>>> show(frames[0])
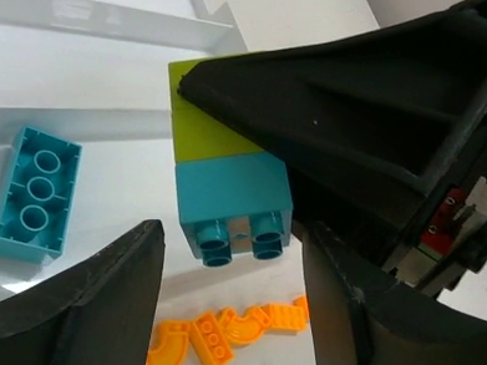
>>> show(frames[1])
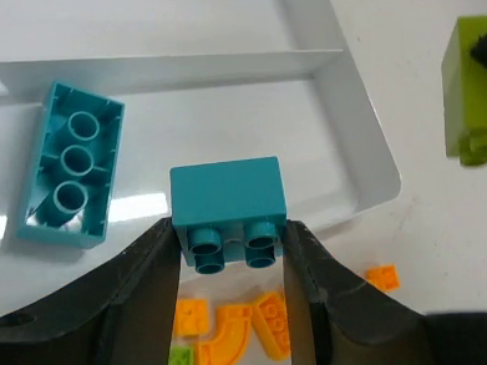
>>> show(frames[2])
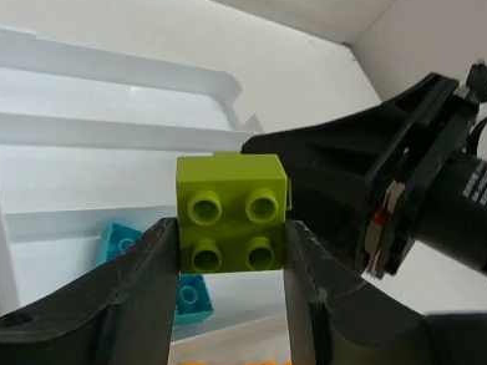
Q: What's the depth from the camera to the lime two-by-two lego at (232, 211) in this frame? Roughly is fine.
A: About 141 mm
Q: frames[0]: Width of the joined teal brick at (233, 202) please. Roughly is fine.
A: About 32 mm
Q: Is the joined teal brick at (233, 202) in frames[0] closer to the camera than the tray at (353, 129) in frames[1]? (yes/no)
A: Yes
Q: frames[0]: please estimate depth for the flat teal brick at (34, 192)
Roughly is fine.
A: About 246 mm
